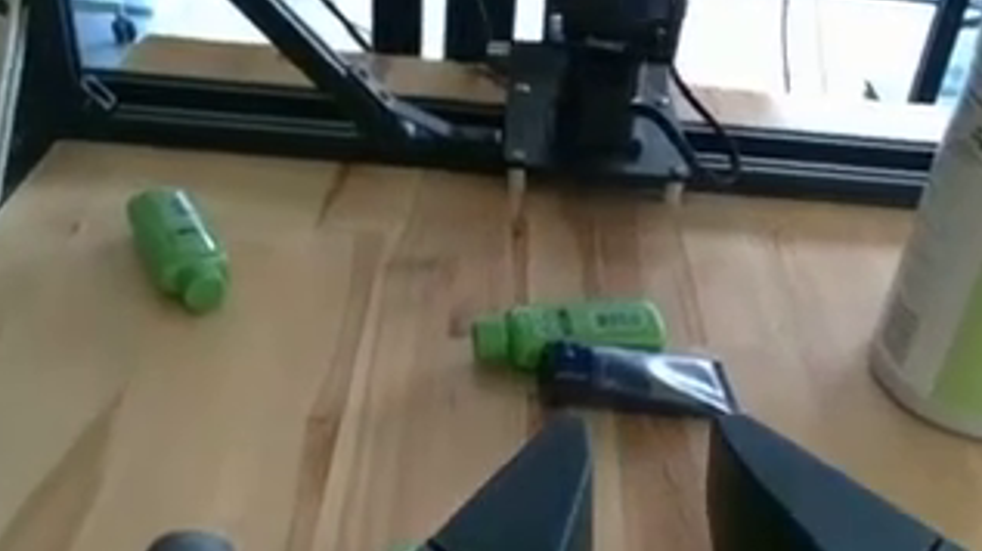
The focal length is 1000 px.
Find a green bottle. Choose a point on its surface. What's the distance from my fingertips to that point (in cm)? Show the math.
Where the fingertips would meet: pixel (665, 446), depth ≈ 10.9 cm
Green bottle: pixel (181, 249), depth ≈ 53.3 cm
Ahead = object depth - fingertip depth = 53.3 - 10.9 = 42.4 cm
Right of the fingertips ≈ -21.7 cm
Down from the fingertips ≈ -3.3 cm
Distance = √(ahead² + right² + down²) = √(42.4² + (-21.7)² + (-3.3)²) = 47.7 cm
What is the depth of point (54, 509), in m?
0.412
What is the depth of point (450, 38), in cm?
102.1
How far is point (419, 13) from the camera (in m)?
1.032
